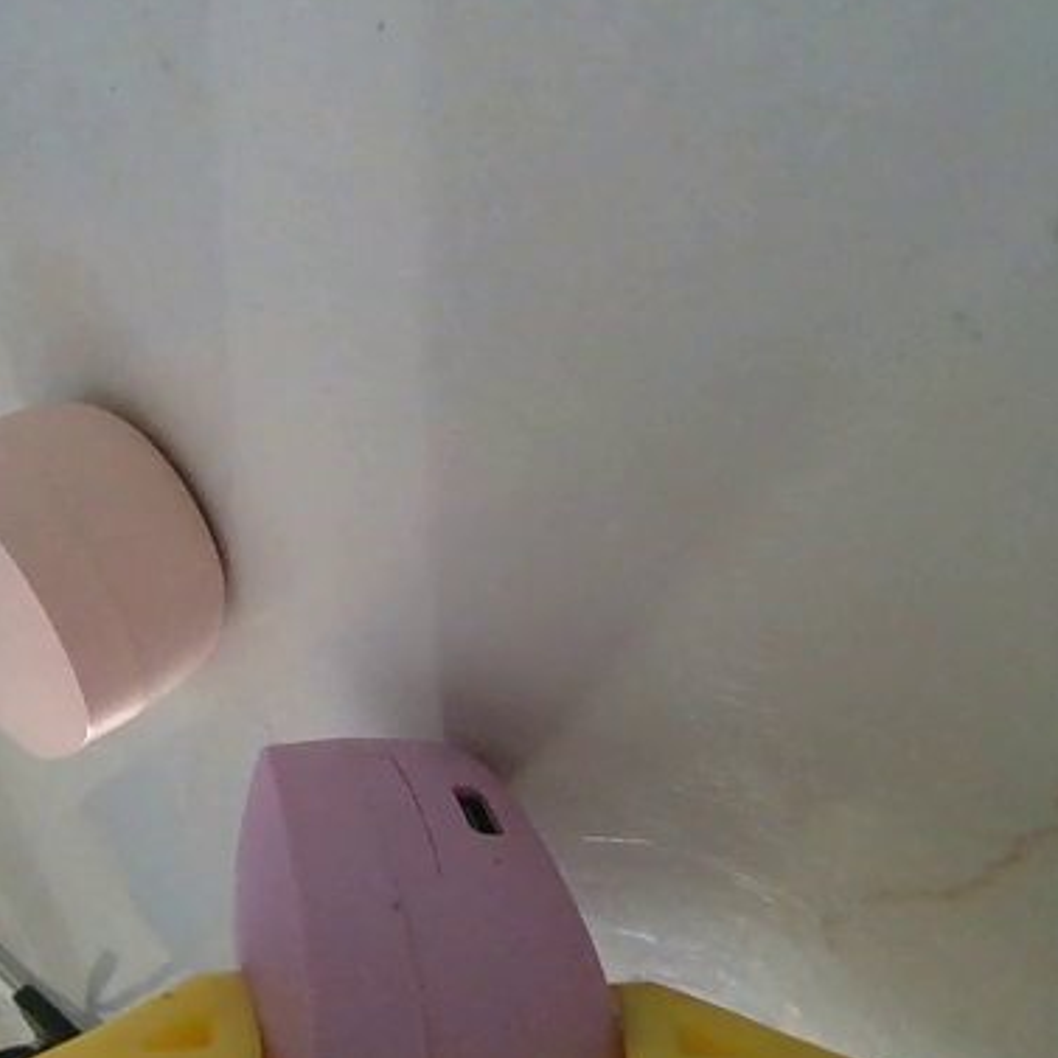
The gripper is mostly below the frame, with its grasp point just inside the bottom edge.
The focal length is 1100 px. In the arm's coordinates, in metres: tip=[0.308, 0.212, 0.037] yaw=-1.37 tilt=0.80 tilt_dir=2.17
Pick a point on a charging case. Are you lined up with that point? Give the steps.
Charging case: pixel (422, 963)
Going straight down, the gripper lands at: (629, 869)
Error right in the picture ≈ 0.001 m
Error up in the picture ≈ 0.018 m, after correcting for the viewing angle (in raw pixels, the point is below the landing spot)
Picture right, in the arm's axes = (cos(yaw), sin(yaw)) = (cos(-1.37), sin(-1.37)) = (0.199, -0.980)
Picture up, in the arm's axes = (-sin(yaw), cos(yaw)) = (0.980, 0.199)
Move = error right × picture right + error up × picture up = 0.001 × (0.199, -0.980) + 0.018 × (0.980, 0.199) = (0.018, 0.003) m
Target = tip + move = (0.308, 0.212) + (0.018, 0.003) = (0.326, 0.215) m
Distance to move = √(0.018² + 0.003²) = 0.018 m
Lined up (within 0.02 m)? 0.018 < 0.02, so yes
